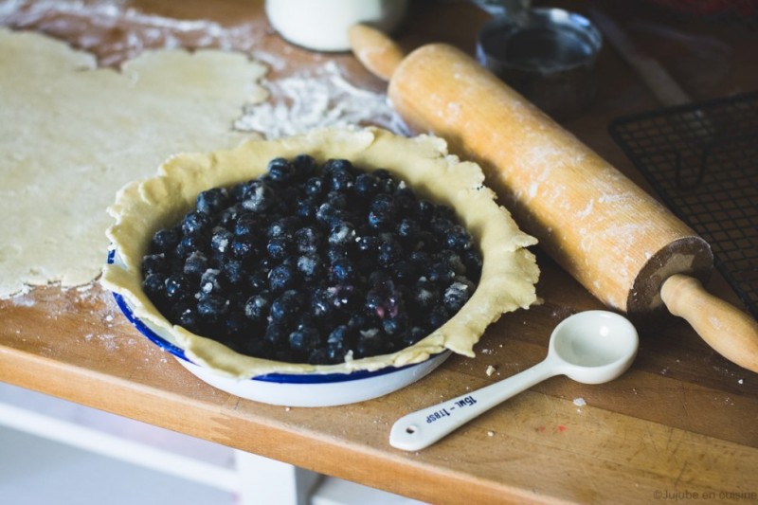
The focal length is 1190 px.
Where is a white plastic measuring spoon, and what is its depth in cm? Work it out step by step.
Pixel: (566, 356)
Edges: (389, 443), (634, 328)
Size in the image = √((634 − 389)² + (443 − 328)²) = 271 px
Actual size ≈ 14.1 cm
Depth = focal length × actual size / size in the image = 1190 × 14.1 / 271 = 61.9 cm
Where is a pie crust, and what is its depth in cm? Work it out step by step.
Pixel: (366, 154)
Edges: (108, 230), (532, 242)
Size in the image = √((532 − 108)² + (242 − 230)²) = 424 px
Actual size ≈ 24.1 cm
Depth = focal length × actual size / size in the image = 1190 × 24.1 / 424 = 67.6 cm
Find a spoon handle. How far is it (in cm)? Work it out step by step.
Pixel: (461, 408)
Edges: (389, 442), (554, 367)
Size in the image = √((554 − 389)² + (442 − 367)²) = 181 px
Actual size ≈ 9.2 cm
Depth = focal length × actual size / size in the image = 1190 × 9.2 / 181 = 60.5 cm
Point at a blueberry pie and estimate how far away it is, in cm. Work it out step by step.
Pixel: (317, 253)
Edges: (117, 253), (530, 253)
Size in the image = 530 − 117 = 413 px
Actual size ≈ 22.3 cm
Depth = focal length × actual size / size in the image = 1190 × 22.3 / 413 = 64.3 cm
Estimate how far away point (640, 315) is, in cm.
65.0
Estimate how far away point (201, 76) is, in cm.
90.8
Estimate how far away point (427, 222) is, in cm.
67.5
